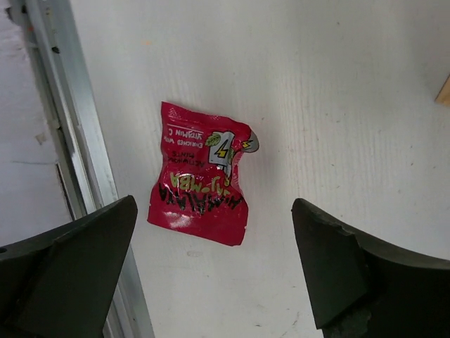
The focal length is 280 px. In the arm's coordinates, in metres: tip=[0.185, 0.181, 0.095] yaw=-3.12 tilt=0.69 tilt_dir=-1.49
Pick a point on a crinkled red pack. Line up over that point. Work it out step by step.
Crinkled red pack: pixel (197, 200)
Where the gripper would land: (221, 176)
Error right in the image ≈ -0.019 m
Error up in the image ≈ -0.022 m
Image right, in the arm's axes = (cos(yaw), sin(yaw)) = (cos(-3.12), sin(-3.12)) = (-1.000, -0.022)
Image up, in the arm's axes = (-sin(yaw), cos(yaw)) = (0.022, -1.000)
Move = error right × image right + error up × image up = -0.019 × (-1.000, -0.022) + (-0.022) × (0.022, -1.000) = (0.019, 0.022) m
Target = tip + move = (0.185, 0.181) + (0.019, 0.022) = (0.204, 0.203) m
Distance to move = √(0.019² + 0.022²) = 0.029 m
Lined up already (within 0.02 m)? 0.029 ≥ 0.02, so no
